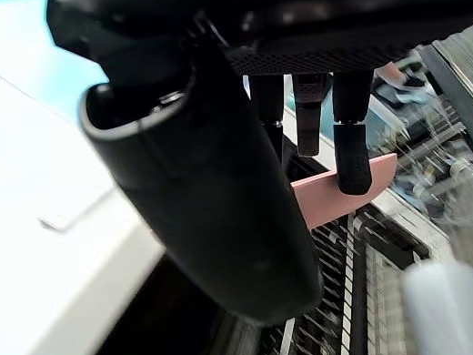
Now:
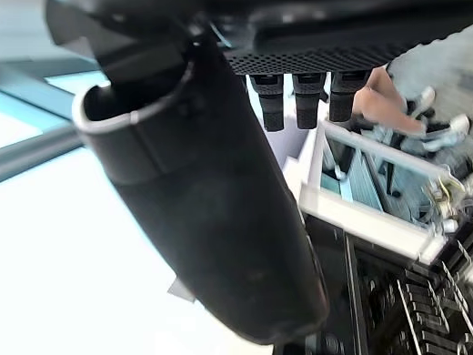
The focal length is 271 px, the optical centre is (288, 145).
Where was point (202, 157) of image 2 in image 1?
on the gripper
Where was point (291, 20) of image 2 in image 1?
on the gripper
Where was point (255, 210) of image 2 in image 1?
on the gripper
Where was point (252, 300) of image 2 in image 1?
on the gripper
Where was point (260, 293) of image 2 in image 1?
on the gripper
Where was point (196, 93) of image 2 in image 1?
on the gripper
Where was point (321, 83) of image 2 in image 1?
on the gripper
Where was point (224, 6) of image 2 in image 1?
on the gripper
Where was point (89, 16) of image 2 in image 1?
on the gripper
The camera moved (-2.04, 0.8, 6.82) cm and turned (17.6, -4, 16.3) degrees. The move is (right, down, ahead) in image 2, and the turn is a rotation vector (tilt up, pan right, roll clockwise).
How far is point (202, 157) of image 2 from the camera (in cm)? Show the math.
Match in image 1: it moves with the camera, so can't triangulate
Estimated depth ≈ 5.2 cm
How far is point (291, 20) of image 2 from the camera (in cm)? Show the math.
Match in image 1: it moves with the camera, so can't triangulate
Estimated depth ≈ 4.9 cm
